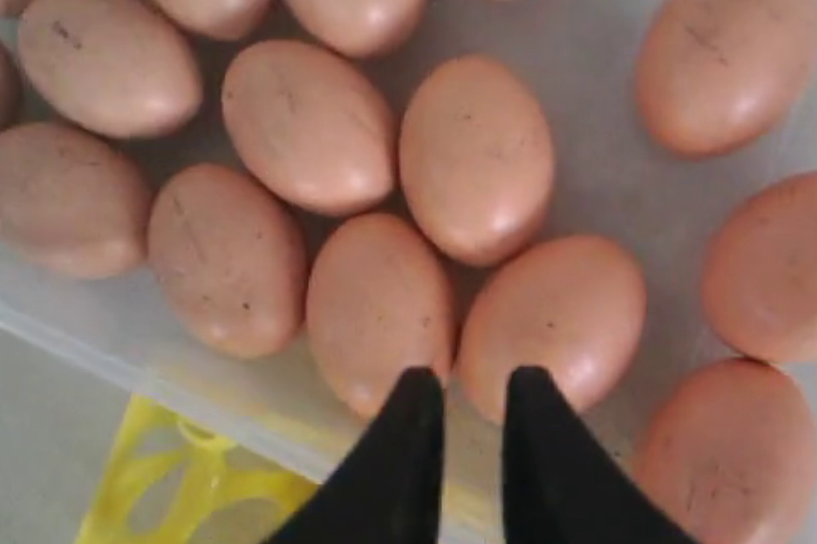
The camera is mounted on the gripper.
the eggs at (476,159) offset above or below gripper aim (wrist camera) ... 0.9 cm up
the eggs at (476,159) along-axis offset from the gripper tips ... 9.8 cm
the tray at (169,427) distance from fingertips ... 15.2 cm
